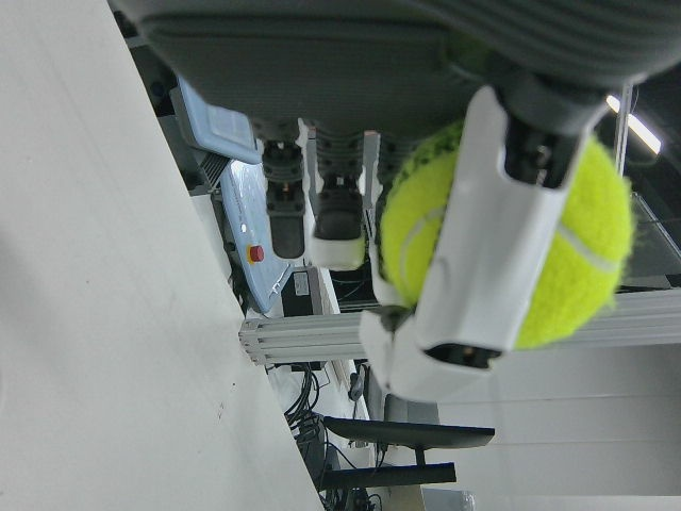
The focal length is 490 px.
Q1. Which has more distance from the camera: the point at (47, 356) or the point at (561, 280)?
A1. the point at (47, 356)

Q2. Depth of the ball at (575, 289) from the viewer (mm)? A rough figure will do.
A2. 95mm

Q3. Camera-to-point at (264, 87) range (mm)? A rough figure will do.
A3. 92mm

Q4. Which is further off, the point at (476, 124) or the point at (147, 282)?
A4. the point at (147, 282)

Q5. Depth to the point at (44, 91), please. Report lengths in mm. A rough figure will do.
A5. 348mm

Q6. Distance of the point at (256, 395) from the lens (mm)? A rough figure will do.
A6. 719mm

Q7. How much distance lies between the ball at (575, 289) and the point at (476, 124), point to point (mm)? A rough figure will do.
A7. 41mm

